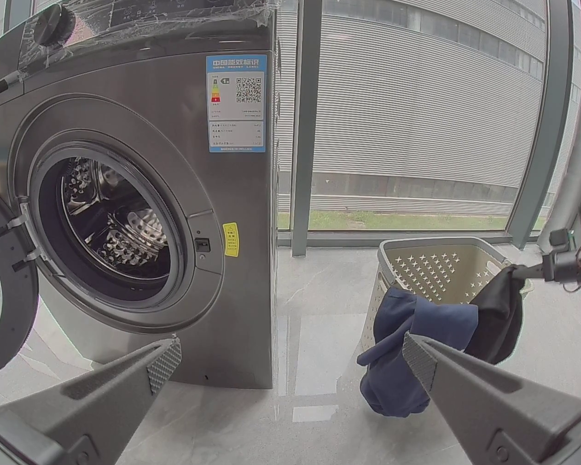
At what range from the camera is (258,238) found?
0.329m

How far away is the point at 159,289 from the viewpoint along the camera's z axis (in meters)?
0.431

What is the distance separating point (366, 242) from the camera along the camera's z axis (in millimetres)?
1210

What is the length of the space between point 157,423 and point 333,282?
77.9 centimetres

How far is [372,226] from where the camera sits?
126.7 centimetres

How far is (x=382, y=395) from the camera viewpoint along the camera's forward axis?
0.454 meters

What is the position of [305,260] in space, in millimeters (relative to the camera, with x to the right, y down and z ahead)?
(72, 130, 1110)

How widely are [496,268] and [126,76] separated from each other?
2.964 ft

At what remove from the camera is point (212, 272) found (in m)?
0.365

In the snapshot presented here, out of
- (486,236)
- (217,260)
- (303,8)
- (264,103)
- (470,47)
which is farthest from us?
(486,236)

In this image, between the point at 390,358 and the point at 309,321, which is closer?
the point at 390,358

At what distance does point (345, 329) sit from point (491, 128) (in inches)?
51.32

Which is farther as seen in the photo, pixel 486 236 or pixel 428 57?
pixel 486 236

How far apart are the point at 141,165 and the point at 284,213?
2.948 ft

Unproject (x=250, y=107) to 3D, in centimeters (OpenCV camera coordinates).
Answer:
(-4.4, -13.8, 24.4)

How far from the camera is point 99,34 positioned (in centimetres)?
17.5

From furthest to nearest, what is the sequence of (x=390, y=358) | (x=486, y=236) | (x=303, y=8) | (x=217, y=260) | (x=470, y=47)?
(x=486, y=236)
(x=470, y=47)
(x=303, y=8)
(x=390, y=358)
(x=217, y=260)

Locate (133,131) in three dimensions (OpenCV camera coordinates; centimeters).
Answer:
(-20.0, -12.7, 25.4)

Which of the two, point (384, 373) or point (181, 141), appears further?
point (384, 373)

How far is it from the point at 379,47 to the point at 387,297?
100.6cm

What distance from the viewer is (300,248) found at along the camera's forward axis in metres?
1.121

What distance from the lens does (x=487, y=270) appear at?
1.914 ft

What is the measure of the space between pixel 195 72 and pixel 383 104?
982 mm
